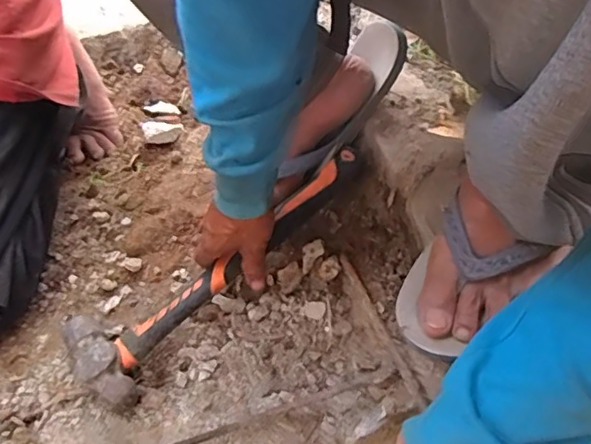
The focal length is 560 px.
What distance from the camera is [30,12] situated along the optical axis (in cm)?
61.4

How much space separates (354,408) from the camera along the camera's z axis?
21.32 inches

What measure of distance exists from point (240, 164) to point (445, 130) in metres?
0.248

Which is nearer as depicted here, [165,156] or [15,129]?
[15,129]

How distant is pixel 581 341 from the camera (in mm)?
318

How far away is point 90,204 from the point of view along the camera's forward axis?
745mm

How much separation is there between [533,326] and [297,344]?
0.906 ft

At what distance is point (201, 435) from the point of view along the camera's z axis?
1.674 ft

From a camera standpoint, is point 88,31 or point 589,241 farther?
point 88,31

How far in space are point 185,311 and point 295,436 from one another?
16.2 cm

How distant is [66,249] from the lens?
0.711m

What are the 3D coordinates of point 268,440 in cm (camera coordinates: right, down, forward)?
(-2.4, 19.6, 50.5)

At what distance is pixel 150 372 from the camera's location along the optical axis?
22.49 inches

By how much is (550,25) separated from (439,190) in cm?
33.8

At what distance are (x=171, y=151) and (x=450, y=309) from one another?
0.514 m

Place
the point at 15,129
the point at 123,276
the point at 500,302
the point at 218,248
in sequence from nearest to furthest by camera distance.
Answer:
the point at 500,302 < the point at 218,248 < the point at 15,129 < the point at 123,276

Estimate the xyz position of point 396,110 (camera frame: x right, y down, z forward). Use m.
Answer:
(0.113, -0.124, 0.628)

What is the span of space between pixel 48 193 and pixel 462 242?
48.0 centimetres

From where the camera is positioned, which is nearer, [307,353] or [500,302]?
[500,302]

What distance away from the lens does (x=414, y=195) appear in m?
0.536

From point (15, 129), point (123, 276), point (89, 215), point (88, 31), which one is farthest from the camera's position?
point (88, 31)

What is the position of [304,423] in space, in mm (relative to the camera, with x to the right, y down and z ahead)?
(8, 188, 525)

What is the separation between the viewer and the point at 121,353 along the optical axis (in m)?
0.543
